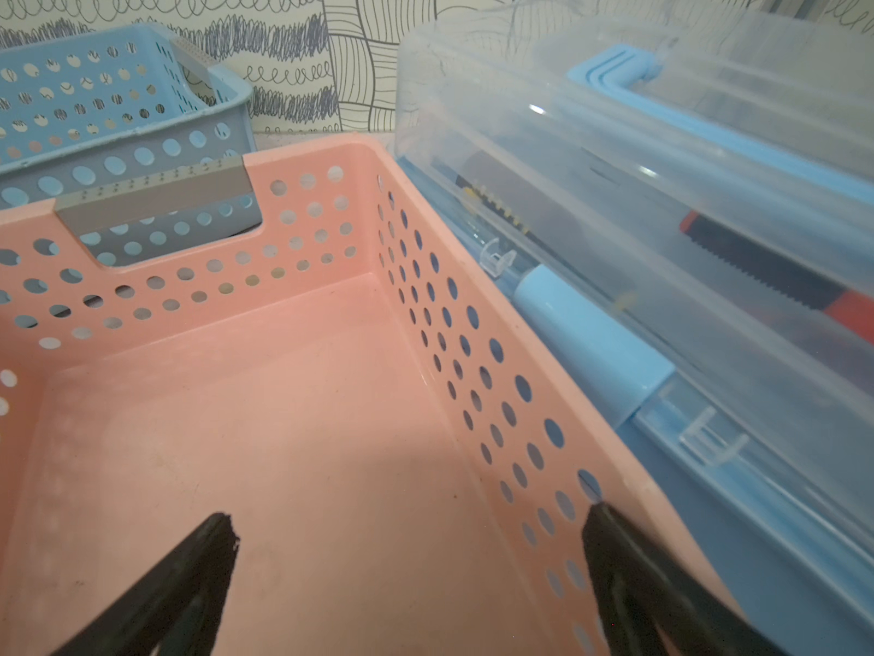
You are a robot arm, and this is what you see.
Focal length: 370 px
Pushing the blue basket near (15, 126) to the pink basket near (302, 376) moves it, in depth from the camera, closer
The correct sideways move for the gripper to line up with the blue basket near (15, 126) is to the left.
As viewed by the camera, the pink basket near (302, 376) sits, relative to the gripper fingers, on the left.
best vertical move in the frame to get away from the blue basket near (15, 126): down
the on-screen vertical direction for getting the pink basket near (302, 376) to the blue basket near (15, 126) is up
